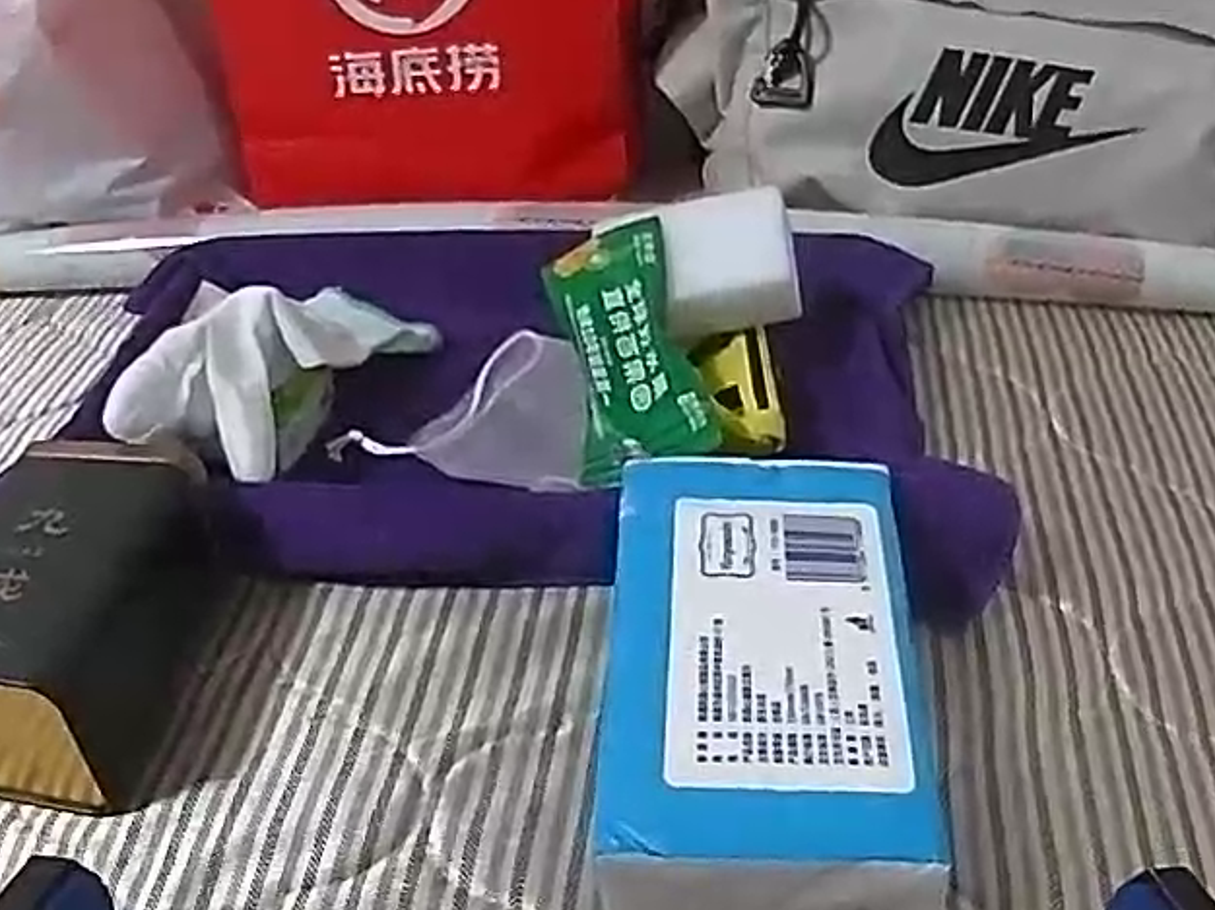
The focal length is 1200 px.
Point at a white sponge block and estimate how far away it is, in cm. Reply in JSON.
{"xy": [732, 276], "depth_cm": 45.3}
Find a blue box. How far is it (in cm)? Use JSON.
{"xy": [763, 819], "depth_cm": 28.6}
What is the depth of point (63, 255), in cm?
60.6
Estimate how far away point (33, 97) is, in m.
0.566
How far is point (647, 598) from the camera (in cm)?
34.7
